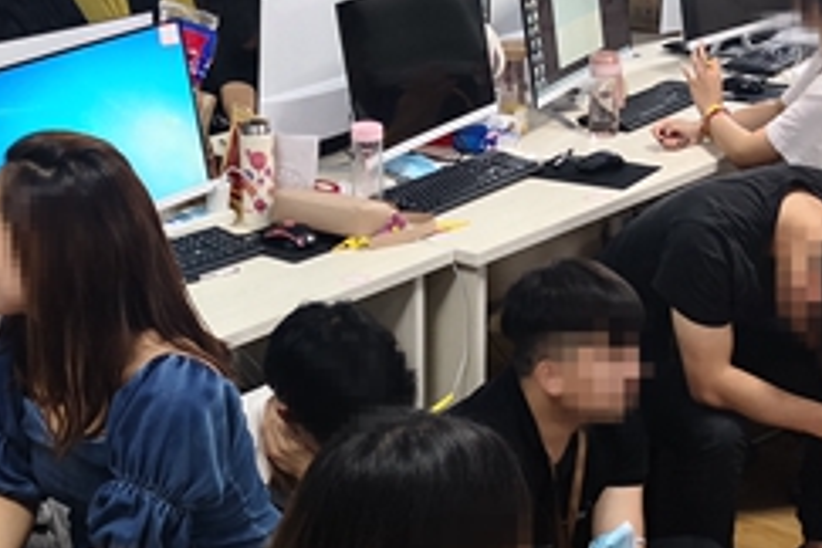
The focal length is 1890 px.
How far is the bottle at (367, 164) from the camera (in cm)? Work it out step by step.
Opposite edges: (367, 120), (367, 198)
Actual size ≈ 16.0 cm
Size in the image = 198 − 120 = 78 px
Depth = focal length × actual size ÷ size in the image = 1890 × 16.0 ÷ 78 = 387.7 cm
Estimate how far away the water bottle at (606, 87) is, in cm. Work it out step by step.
Opposite edges: (609, 49), (604, 135)
Actual size ≈ 18.6 cm
Size in the image = √((609 − 604)² + (135 − 49)²) = 86 px
Depth = focal length × actual size ÷ size in the image = 1890 × 18.6 ÷ 86 = 408.8 cm
